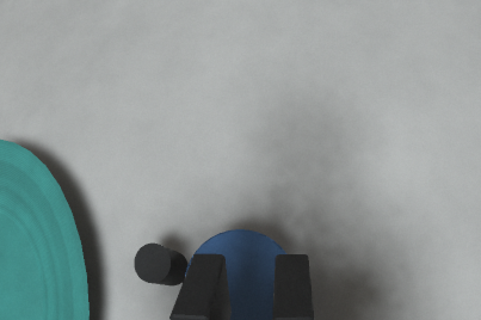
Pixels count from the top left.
How much more must the gripper move forward for its fingers to be level with the cylinder at [247, 280]? Answer in inches. Tell me briefly.
=> It's 1.9 inches.
What's the lateral misalignment of the cap at [160, 265] relative to the jaws? Answer in inches. Tell me briefly.
=> Close to 2.0 inches left.
Tell me how far the end effector's fingertips are from the point at [257, 308]. Answer in inches. Tell me briefly.
=> The point at [257, 308] is 2.3 inches away.
How far forward, along the gripper's axis, is the cap at [160, 265] from the tips of the jaws? Answer in inches. Tell me briefly.
=> Still 2.4 inches.
